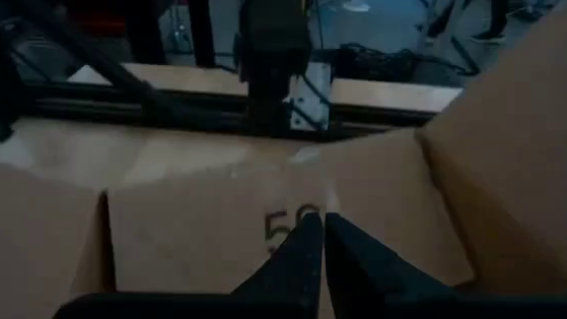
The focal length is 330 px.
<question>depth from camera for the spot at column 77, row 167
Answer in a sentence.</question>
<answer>Relative to the camera, the spot at column 77, row 167 sits at a depth of 41.2 cm.</answer>
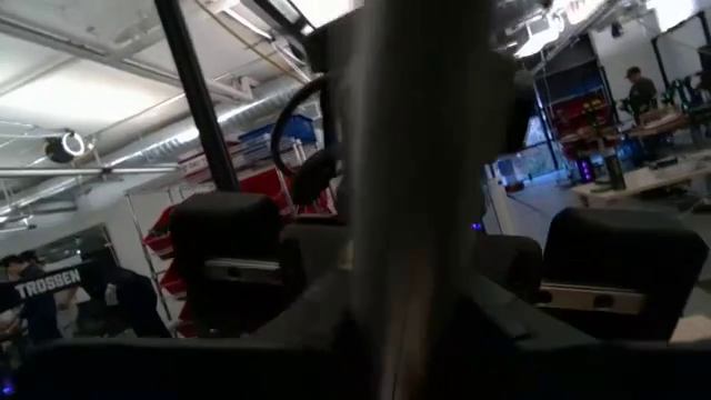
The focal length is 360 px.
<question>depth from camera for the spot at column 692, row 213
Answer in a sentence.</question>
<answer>Relative to the camera, the spot at column 692, row 213 sits at a depth of 307.2 cm.</answer>
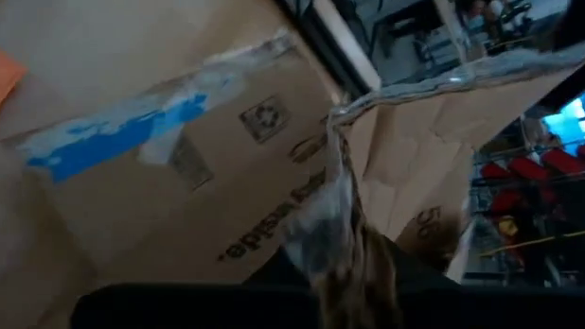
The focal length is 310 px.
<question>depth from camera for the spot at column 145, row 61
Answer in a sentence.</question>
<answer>Relative to the camera, the spot at column 145, row 61 sits at a depth of 32.2 cm.</answer>
